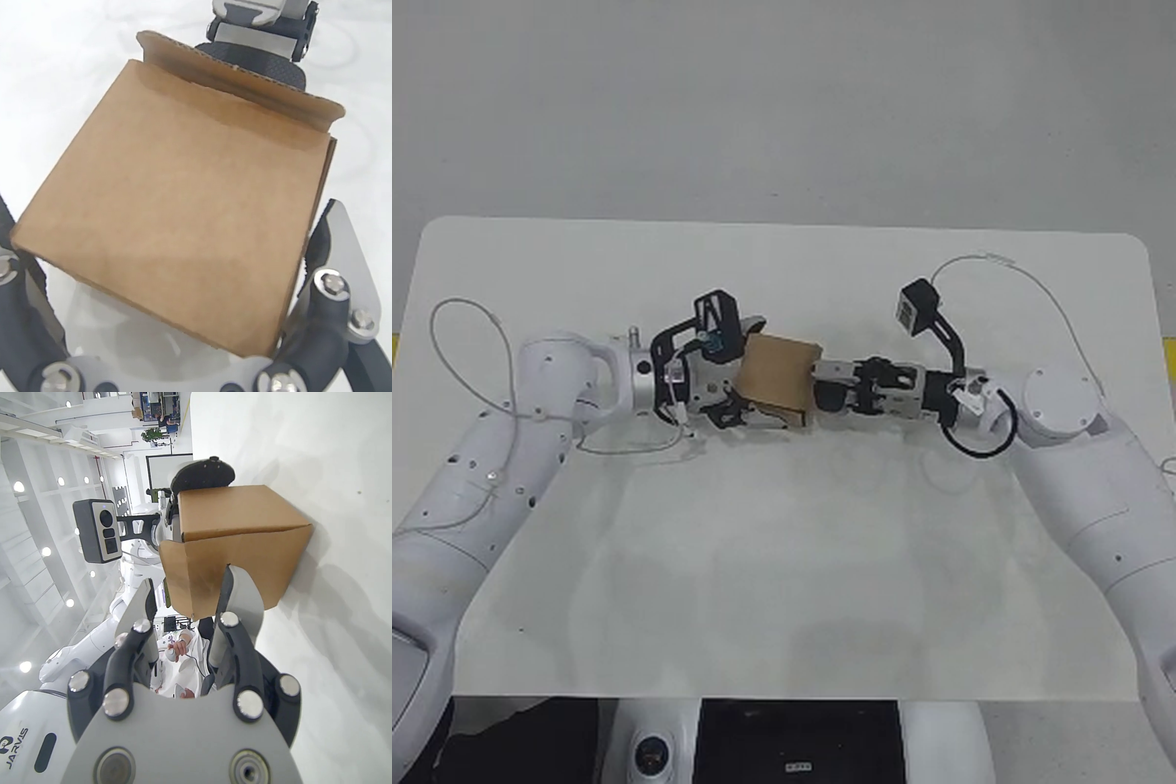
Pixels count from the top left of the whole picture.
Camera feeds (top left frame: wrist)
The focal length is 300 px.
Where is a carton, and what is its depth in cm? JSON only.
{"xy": [178, 207], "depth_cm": 9.3}
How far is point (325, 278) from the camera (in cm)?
8.3
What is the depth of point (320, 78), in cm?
24.1
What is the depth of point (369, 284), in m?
0.085
